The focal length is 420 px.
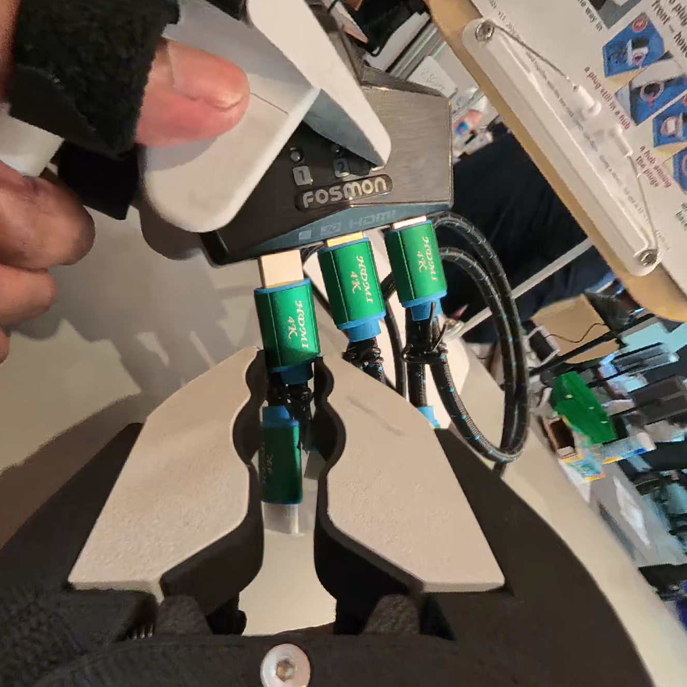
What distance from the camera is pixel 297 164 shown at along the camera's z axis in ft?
0.421

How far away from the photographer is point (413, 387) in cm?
16.1

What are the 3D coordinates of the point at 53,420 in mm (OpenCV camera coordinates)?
(-102, 27, 134)

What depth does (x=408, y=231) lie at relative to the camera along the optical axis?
15.2 cm

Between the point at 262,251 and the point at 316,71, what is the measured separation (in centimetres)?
4.6

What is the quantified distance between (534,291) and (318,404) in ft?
3.922

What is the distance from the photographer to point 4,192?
90 mm

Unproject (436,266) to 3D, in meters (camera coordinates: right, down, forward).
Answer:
(0.031, -0.026, 0.156)

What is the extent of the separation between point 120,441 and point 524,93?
1.118ft

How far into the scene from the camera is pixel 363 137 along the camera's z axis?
0.410ft

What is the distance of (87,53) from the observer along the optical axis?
7.5 cm

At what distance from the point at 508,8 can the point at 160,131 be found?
1.075ft

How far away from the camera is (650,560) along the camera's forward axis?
6.240 ft

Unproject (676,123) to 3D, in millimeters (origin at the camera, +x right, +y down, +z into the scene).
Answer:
(215, -142, 320)

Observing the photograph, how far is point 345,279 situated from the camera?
0.142m

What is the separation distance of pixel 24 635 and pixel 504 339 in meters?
0.232

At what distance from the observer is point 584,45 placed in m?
0.320
